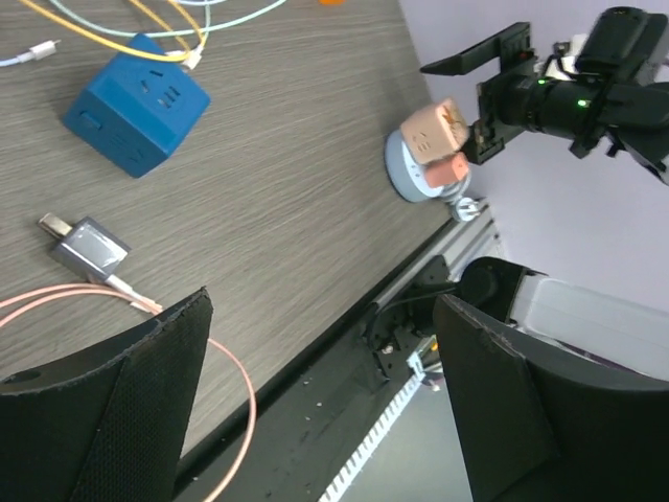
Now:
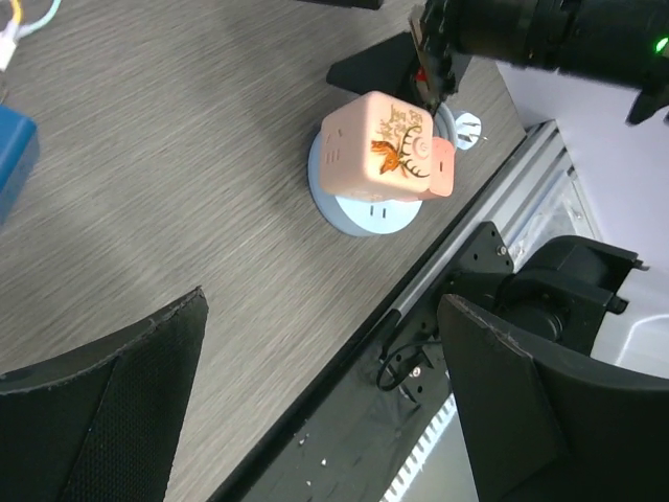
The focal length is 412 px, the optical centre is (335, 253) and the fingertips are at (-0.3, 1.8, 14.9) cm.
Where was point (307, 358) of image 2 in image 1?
[315, 318]
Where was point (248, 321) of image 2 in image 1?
[281, 278]
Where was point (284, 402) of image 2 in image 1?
[297, 347]
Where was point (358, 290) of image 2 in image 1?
[353, 278]
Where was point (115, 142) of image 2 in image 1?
[238, 127]
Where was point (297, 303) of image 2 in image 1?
[313, 275]
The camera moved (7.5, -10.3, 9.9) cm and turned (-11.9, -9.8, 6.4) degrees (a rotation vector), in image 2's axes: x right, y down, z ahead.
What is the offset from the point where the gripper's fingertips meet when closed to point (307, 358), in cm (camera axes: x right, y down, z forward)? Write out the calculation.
Same point in image 1: (315, 318)
Lens distortion: small
Without the rotation = (315, 318) rotated by (11.9, 9.8, -6.4) degrees = (388, 230)
Disparity in y = 230 − 358 = -128 px
Pixels from centre = 230 − 253 = -23 px
Depth = (focal length × move down − pixels from centre × move ahead) / disparity = (412 × (-10.3) − (-23) × 9.9) / (-128) = (-4243.6 − (-227.7)) / (-128) = -4015.9 / (-128) = 31.4 cm
Right of the camera = (x − centre x) × depth / focal length = (307 − 335) × 31.4 / 412 = -2.1 cm
Down from the camera = (y − centre y) × depth / focal length = (358 − 253) × 31.4 / 412 = 8.0 cm
Offset = (right, down, depth) − fingertips = (-2.1, 8.0, 31.4) − (-0.3, 1.8, 14.9) = (-1.8, 6.2, 16.5) cm
Would the fingertips close on that exact spot? no
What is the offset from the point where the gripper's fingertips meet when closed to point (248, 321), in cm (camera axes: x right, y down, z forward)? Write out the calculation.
Same point in image 1: (281, 278)
Lens distortion: small
Without the rotation = (281, 278) rotated by (11.9, 9.8, -6.4) degrees = (350, 194)
Disparity in y = 194 − 321 = -127 px
Pixels from centre = 194 − 253 = -59 px
Depth = (focal length × move down − pixels from centre × move ahead) / disparity = (412 × (-10.3) − (-59) × 9.9) / (-127) = (-4243.6 − (-584.1)) / (-127) = -3659.5 / (-127) = 28.8 cm
Right of the camera = (x − centre x) × depth / focal length = (248 − 335) × 28.8 / 412 = -6.1 cm
Down from the camera = (y − centre y) × depth / focal length = (321 − 253) × 28.8 / 412 = 4.8 cm
Offset = (right, down, depth) − fingertips = (-6.1, 4.8, 28.8) − (-0.3, 1.8, 14.9) = (-5.8, 3.0, 13.9) cm
Would the fingertips close on that exact spot? no
